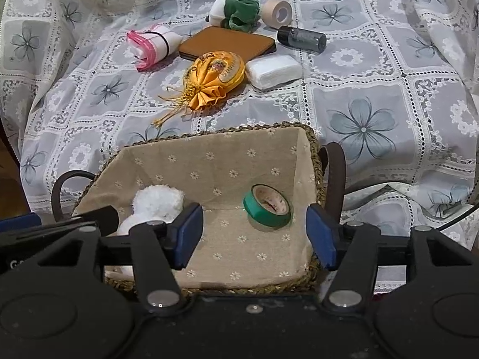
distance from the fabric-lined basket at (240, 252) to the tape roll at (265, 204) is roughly 6 centimeters
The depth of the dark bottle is 42 centimeters.
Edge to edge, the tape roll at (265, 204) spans 5 centimeters.
